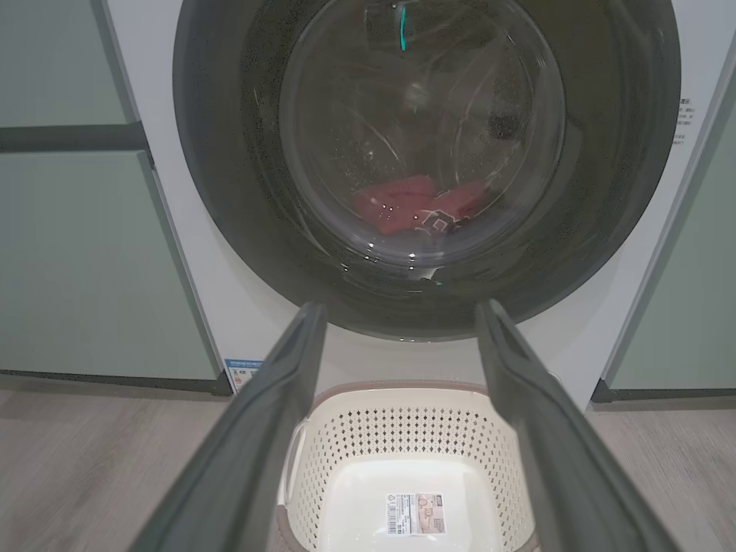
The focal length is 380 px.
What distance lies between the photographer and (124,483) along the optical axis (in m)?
0.632

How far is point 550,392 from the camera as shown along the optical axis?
0.213ft

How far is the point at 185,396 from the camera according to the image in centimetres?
78.5

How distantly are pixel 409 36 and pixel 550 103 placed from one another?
6.60 inches

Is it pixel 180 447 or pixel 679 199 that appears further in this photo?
pixel 180 447

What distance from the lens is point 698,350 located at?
54.0cm

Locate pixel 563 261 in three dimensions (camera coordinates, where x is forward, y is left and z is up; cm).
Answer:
(42.2, -23.1, 1.8)

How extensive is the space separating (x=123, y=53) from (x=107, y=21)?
0.033 meters

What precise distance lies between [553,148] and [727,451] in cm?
65.7

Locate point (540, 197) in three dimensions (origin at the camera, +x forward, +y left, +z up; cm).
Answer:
(42.8, -20.5, 9.4)

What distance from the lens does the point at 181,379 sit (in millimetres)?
709

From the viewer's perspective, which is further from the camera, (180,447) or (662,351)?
(180,447)

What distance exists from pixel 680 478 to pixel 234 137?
82.5 cm

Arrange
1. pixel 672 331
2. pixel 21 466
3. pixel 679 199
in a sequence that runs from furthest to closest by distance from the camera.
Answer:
pixel 21 466, pixel 672 331, pixel 679 199

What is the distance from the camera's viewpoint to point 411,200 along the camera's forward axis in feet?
1.839

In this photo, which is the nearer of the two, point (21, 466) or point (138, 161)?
point (138, 161)

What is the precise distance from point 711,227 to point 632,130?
0.218 meters

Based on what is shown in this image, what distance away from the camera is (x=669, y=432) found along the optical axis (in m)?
0.616

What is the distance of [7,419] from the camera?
76.4 centimetres

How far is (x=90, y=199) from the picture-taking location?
1.713 ft

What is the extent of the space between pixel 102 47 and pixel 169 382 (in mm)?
541

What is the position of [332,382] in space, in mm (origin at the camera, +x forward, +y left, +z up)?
(638, 59, -181)

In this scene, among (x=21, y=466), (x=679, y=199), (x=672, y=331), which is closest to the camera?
(x=679, y=199)
